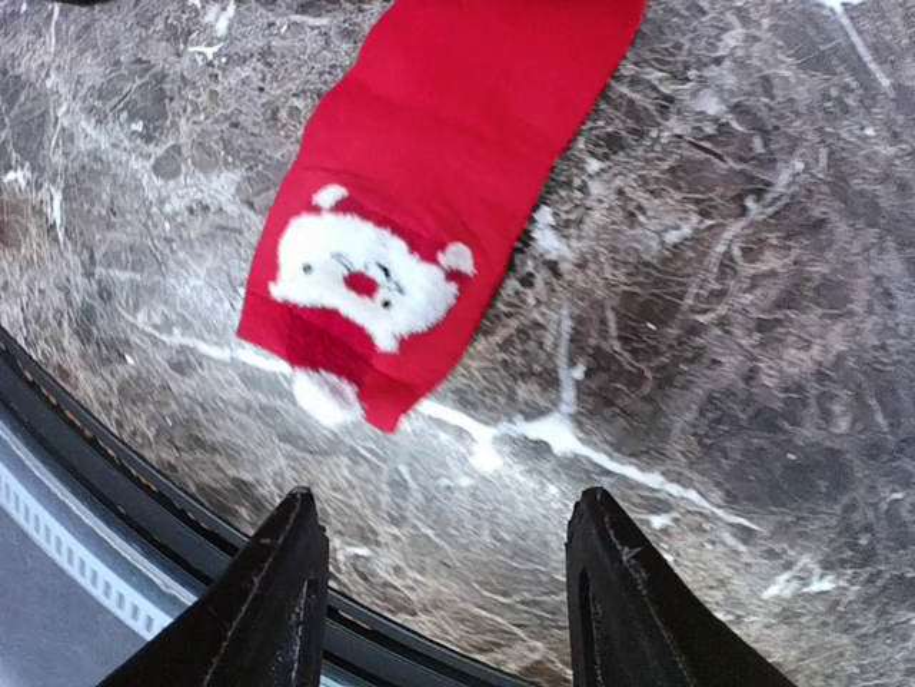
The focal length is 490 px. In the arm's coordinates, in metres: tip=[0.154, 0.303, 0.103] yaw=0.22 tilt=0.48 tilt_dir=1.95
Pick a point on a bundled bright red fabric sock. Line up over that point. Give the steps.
Bundled bright red fabric sock: at (431, 150)
Going straight down, the gripper lands at: (473, 395)
Error right in the picture: about -0.013 m
Error up in the picture: about 0.082 m
Picture right, in the arm's axes = (cos(yaw), sin(yaw)) = (cos(0.22), sin(0.22)) = (0.976, 0.218)
Picture up, in the arm's axes = (-sin(yaw), cos(yaw)) = (-0.218, 0.976)
Move = error right * picture right + error up * picture up = -0.013 * (0.976, 0.218) + 0.082 * (-0.218, 0.976) = (-0.031, 0.077) m
Target = tip + move = (0.154, 0.303) + (-0.031, 0.077) = (0.123, 0.380) m
Length of the move = sqrt((-0.031)^2 + 0.077^2) = 0.083 m
Already lined up (within 0.02 m)? 0.083 >= 0.02, so no
